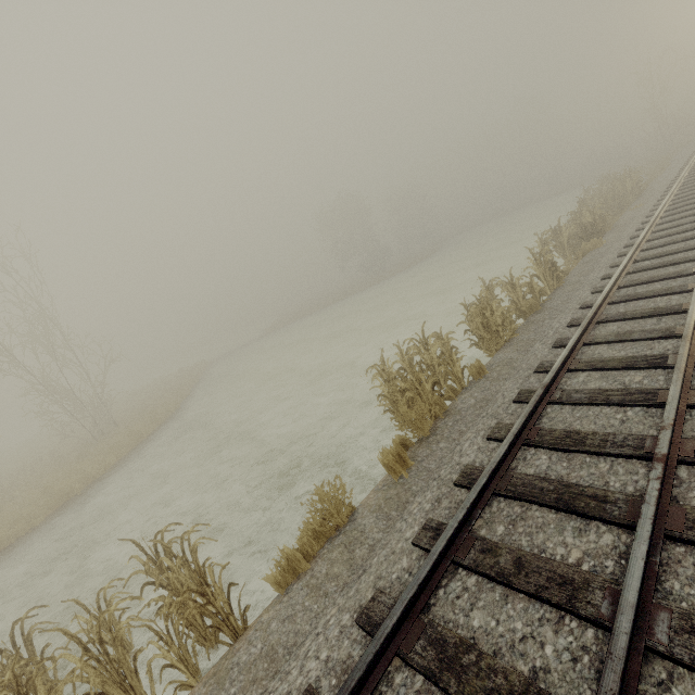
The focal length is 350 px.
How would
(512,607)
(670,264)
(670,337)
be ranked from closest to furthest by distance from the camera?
(512,607)
(670,337)
(670,264)

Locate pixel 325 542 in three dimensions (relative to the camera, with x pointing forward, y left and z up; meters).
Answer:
(5.13, 0.33, -2.88)

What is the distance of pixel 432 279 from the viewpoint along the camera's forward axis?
28578 millimetres

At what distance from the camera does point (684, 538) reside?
9.43ft

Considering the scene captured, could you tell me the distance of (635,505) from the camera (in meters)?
3.29

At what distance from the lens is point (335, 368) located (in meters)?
16.2

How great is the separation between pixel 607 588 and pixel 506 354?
18.8 feet

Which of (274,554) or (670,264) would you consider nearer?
(274,554)

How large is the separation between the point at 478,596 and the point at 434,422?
3664 millimetres

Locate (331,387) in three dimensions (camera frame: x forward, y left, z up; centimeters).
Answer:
(1380, 63, -157)

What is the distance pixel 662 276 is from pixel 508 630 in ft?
27.7

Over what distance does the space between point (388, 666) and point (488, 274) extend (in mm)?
21199

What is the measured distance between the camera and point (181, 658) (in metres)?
4.39

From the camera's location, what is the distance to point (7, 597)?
29.4 ft

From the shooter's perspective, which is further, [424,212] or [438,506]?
[424,212]

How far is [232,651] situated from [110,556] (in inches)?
269

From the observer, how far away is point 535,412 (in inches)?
204

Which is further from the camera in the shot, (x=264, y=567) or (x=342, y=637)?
(x=264, y=567)

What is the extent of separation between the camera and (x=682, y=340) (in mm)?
5012

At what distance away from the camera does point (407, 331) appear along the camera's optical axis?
1678 cm

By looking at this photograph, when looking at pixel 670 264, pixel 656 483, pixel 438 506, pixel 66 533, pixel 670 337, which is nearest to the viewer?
pixel 656 483

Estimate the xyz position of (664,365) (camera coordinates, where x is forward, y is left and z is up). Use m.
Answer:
(4.96, -4.52, -0.26)
